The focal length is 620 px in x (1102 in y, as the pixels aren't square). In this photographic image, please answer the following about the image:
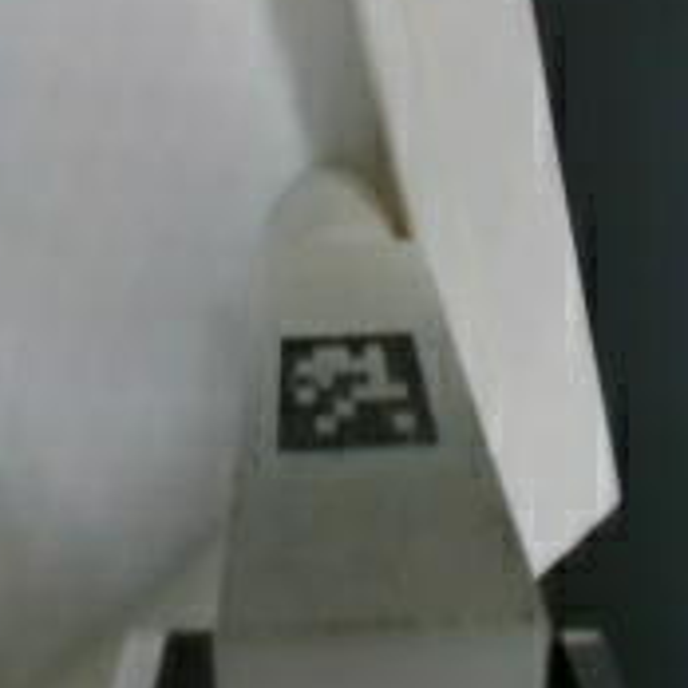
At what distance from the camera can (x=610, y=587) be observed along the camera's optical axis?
0.578 ft

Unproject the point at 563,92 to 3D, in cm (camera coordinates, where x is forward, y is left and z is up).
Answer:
(14.7, -5.0, 3.3)

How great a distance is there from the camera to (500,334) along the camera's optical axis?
0.409 feet

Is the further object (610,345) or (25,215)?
(610,345)

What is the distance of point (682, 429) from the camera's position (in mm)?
169

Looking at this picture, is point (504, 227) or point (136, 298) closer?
point (504, 227)

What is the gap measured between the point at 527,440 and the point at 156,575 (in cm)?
9.1

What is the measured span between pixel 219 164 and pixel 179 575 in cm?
6.0

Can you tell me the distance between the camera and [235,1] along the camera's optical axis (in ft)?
0.428

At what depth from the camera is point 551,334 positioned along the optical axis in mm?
126

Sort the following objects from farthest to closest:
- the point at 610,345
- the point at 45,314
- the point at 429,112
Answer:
the point at 610,345 → the point at 45,314 → the point at 429,112

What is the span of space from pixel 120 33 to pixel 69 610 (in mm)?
81

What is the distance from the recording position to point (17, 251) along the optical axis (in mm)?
135

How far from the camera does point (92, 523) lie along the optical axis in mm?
150

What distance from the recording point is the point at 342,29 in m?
0.134

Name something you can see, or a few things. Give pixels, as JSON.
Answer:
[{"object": "leg", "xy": [353, 385]}]

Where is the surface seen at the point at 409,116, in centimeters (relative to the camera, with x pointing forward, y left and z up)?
(11.4, -1.2, 2.3)

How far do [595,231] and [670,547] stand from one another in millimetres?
59
